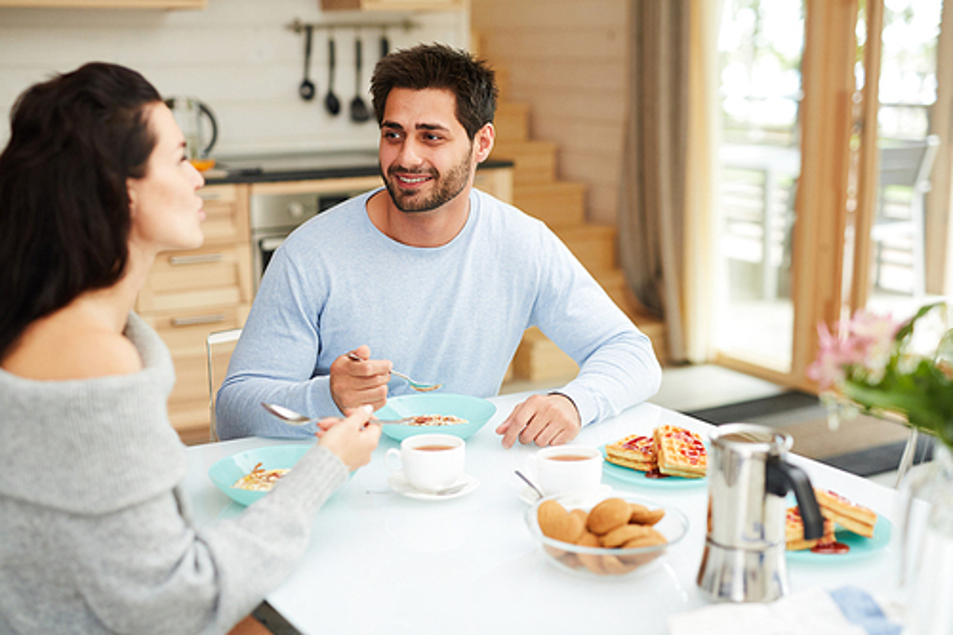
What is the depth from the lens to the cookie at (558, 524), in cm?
108.9
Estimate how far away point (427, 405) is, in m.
1.66
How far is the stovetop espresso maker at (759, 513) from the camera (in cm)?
97.5
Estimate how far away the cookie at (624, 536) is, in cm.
105.5
